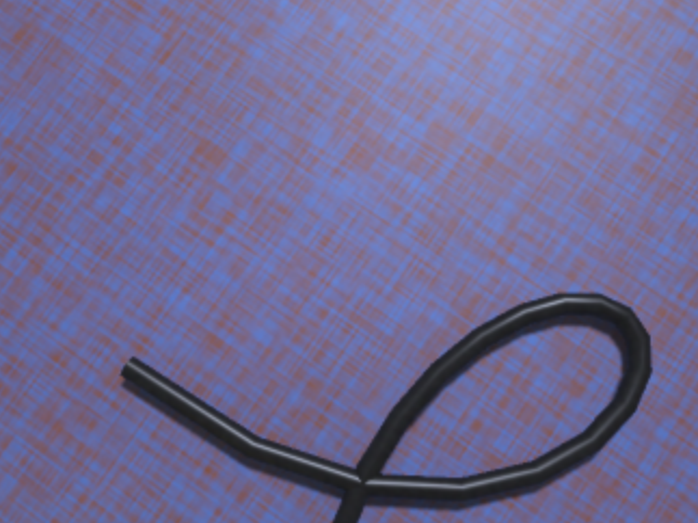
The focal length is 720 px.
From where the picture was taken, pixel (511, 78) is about 0.181m away.
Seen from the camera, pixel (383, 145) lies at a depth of 0.178m.
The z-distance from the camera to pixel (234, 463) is 0.165m.
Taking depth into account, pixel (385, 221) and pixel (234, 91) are 0.050m apart.
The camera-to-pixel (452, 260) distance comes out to 0.173m.
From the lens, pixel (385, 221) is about 0.175m away.
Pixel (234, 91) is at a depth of 0.181m.
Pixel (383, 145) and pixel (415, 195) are 0.015m apart.
